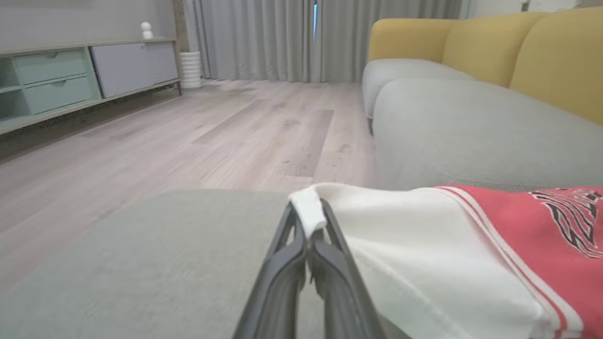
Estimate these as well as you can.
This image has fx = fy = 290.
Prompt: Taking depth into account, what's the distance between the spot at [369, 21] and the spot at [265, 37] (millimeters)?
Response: 1144 millimeters

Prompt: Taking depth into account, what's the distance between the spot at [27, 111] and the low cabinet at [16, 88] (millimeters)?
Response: 116 millimeters

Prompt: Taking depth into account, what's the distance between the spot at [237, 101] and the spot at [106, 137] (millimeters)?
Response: 1095 millimeters

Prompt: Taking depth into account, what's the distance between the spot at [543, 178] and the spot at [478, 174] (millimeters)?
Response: 107 millimeters

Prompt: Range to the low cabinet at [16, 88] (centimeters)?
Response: 136.5 centimeters

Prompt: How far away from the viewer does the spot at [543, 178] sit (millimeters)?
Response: 474 millimeters

